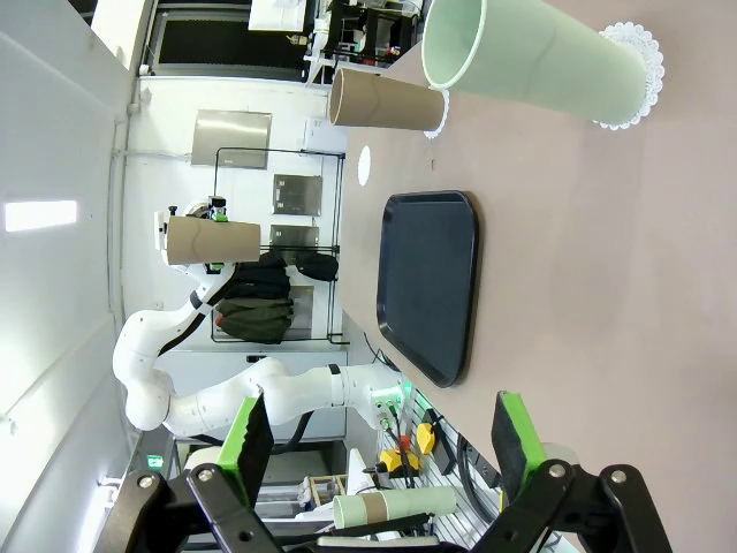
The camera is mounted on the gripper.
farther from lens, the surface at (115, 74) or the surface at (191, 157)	the surface at (191, 157)
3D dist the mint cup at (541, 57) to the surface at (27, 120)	2.75 m
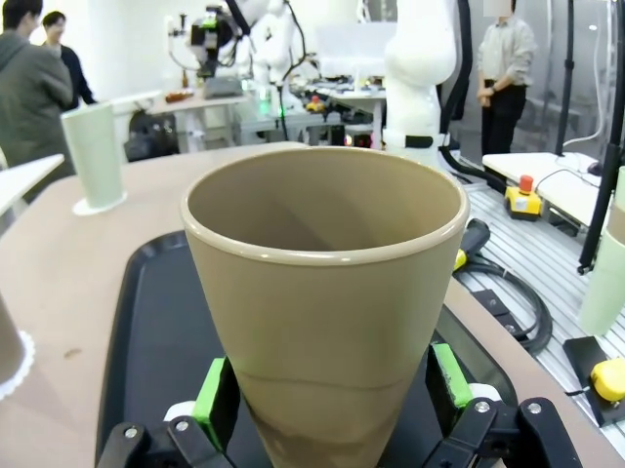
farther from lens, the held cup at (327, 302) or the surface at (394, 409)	the surface at (394, 409)
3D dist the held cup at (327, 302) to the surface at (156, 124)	2.89 m
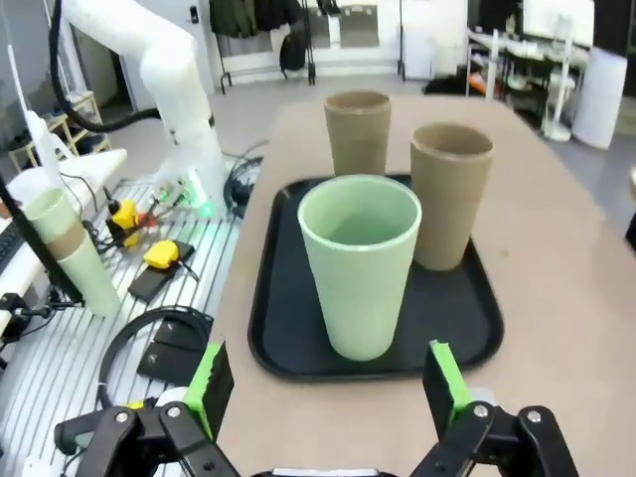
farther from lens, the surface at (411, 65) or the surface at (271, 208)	the surface at (411, 65)
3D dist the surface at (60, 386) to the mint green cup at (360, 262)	0.59 m
